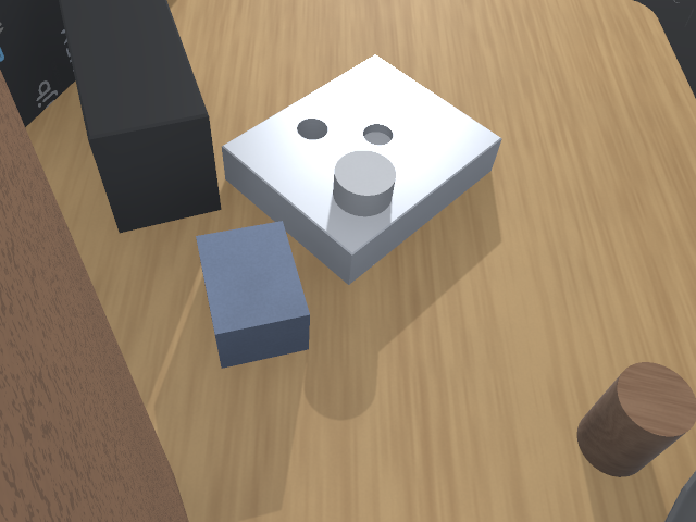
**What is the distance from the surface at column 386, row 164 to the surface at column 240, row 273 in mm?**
Around 65 millimeters

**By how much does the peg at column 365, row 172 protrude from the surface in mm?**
Around 11 millimeters

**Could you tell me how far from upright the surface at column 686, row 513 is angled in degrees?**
Around 58°

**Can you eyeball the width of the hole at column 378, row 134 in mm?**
Around 12 millimeters

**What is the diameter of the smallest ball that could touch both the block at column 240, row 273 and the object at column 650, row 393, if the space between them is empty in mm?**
Around 91 millimeters

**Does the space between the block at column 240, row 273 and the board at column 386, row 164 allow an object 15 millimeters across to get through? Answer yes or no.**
No

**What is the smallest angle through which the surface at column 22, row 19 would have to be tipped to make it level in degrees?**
Around 90°

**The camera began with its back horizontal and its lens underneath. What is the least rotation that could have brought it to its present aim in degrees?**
Around 36°

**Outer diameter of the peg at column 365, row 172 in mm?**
Around 22 millimeters

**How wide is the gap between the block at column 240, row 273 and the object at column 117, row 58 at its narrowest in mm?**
Around 27 millimeters

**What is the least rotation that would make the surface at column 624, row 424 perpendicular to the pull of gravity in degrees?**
Around 90°

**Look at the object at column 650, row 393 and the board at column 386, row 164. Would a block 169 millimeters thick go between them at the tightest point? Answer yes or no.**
No

